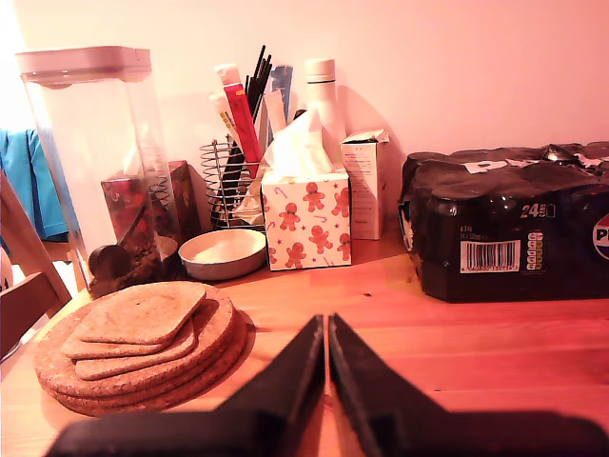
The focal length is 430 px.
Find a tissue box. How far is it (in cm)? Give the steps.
Location: (307, 209)
Opposite edges: (305, 177), (309, 267)
Apparent size = √((309 − 305)² + (267 − 177)²) = 90 px
Physical size ≈ 12.3 cm
Depth = focal length × physical size / apparent size = 430 × 12.3 / 90 = 58.8 cm
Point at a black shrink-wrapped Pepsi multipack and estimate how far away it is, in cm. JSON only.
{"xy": [506, 224], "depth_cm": 44.3}
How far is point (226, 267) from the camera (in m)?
0.568
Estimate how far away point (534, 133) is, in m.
0.674
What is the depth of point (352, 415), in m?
0.088
